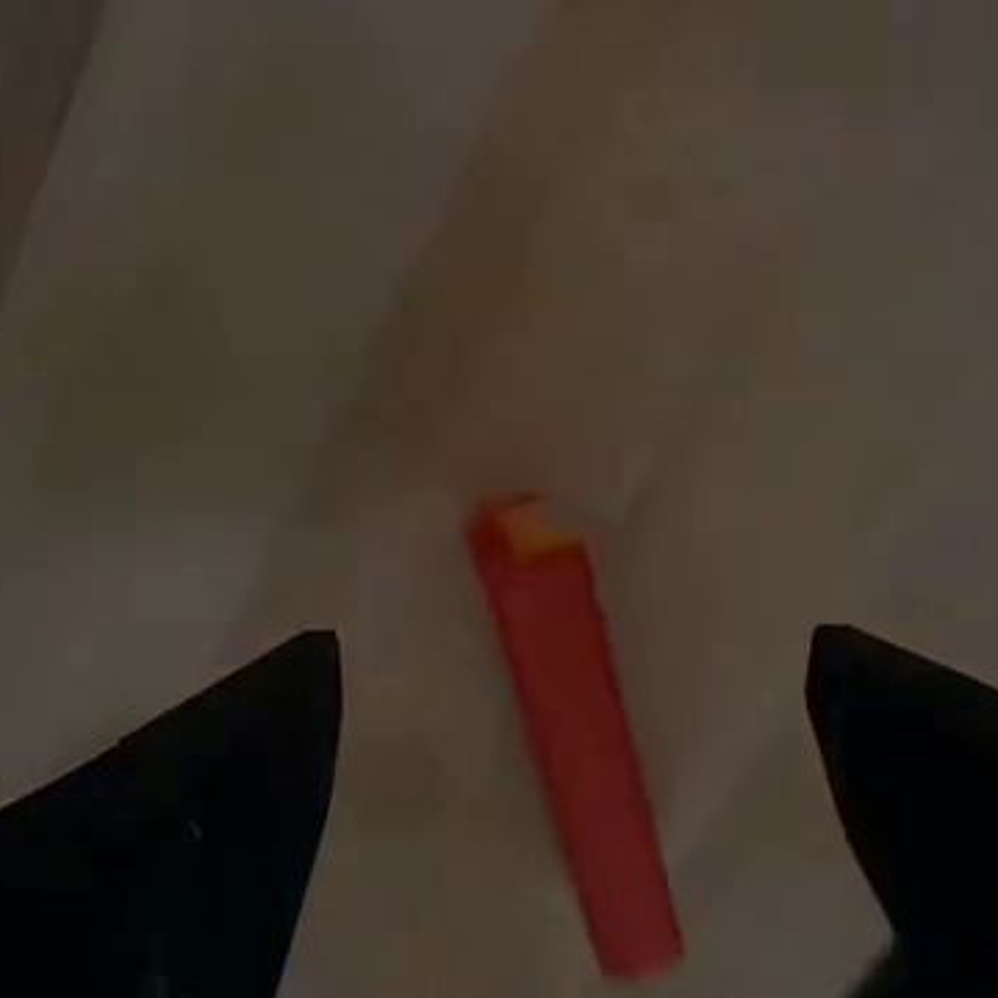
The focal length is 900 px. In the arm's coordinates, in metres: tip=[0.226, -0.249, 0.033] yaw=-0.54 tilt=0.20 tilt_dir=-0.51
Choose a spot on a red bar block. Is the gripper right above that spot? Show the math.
Red bar block: at (578, 744)
Where the gripper would land: (562, 634)
Error right in the picture ~ 0.003 m
Error up in the picture ~ -0.017 m
Picture right, in the arm's axes = (cos(yaw), sin(yaw)) = (cos(-0.54), sin(-0.54)) = (0.858, -0.514)
Picture up, in the arm's axes = (-sin(yaw), cos(yaw)) = (0.514, 0.858)
Move = error right * picture right + error up * picture up = 0.003 * (0.858, -0.514) + (-0.017) * (0.514, 0.858) = (-0.006, -0.016) m
Target = tip + move = (0.226, -0.249) + (-0.006, -0.016) = (0.220, -0.265) m
Length of the move = sqrt((-0.006)**2 + (-0.016)**2) = 0.017 m
Lined up (within 0.02 m)? 0.017 < 0.02, so yes
